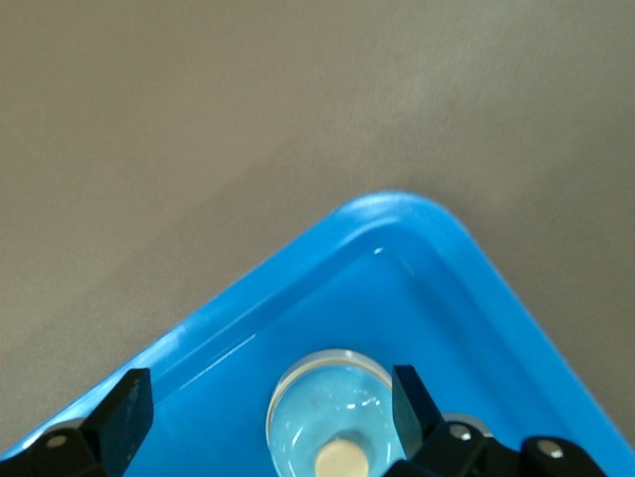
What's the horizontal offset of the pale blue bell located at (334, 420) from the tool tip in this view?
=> 0.024 m right
